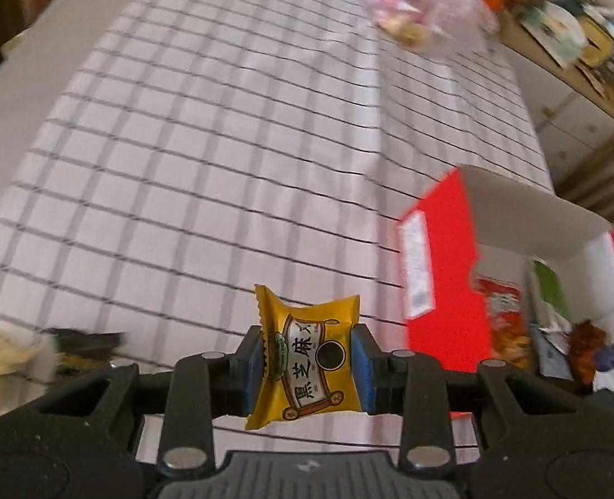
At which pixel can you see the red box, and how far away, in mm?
[440, 266], 341 mm

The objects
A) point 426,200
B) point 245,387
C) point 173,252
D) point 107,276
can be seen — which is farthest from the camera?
point 426,200

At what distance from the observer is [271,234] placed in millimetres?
367

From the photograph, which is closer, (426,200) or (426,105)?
(426,200)

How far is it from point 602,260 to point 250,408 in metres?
0.51

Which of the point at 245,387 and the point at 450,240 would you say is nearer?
the point at 245,387

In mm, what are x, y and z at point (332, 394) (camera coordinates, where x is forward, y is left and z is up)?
(138, -9, -50)

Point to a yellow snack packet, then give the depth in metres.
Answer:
[307,358], 0.139 metres

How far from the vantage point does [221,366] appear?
10.2 cm

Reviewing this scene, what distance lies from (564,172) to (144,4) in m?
1.23

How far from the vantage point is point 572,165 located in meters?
1.08

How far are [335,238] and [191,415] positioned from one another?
0.32 meters

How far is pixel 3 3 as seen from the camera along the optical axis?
501 millimetres

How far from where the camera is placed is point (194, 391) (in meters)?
0.08

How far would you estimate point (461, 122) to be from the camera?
0.56 meters

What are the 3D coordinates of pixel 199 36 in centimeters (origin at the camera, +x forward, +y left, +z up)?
(44.6, 13.2, 25.9)

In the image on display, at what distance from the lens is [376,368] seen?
104 mm

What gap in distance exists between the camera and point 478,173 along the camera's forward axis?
348 mm

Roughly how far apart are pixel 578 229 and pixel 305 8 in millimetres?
495
